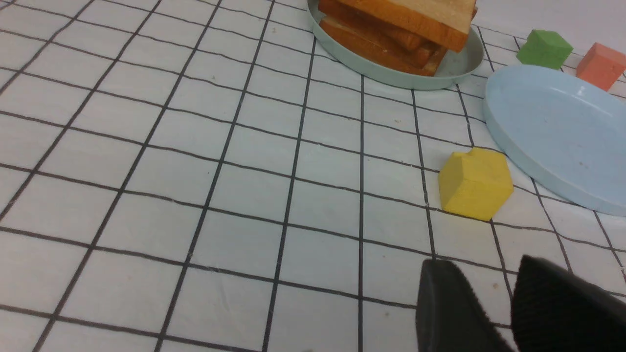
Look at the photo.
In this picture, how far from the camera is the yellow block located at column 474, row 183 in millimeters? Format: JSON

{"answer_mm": 294}

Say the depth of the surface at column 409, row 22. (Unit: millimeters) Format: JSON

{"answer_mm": 389}

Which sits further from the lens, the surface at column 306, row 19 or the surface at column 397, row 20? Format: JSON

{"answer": "surface at column 306, row 19"}

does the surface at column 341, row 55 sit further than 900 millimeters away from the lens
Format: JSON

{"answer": false}

